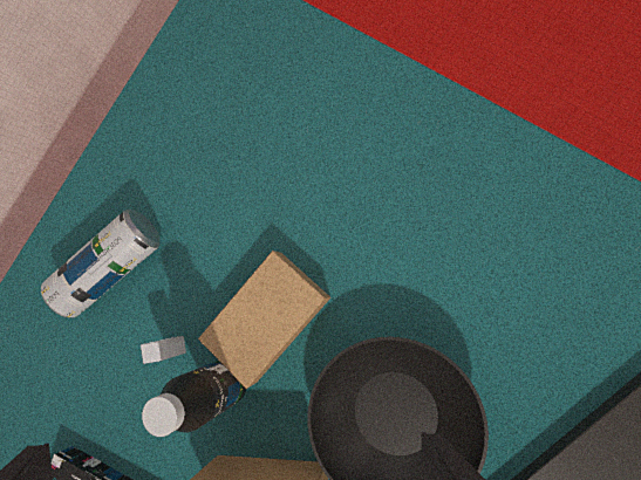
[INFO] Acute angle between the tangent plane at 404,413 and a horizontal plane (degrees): 0
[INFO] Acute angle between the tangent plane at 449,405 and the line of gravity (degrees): 48
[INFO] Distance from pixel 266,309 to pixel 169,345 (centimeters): 11.0
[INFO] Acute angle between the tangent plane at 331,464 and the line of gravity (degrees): 29
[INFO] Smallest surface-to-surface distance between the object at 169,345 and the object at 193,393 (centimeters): 3.0
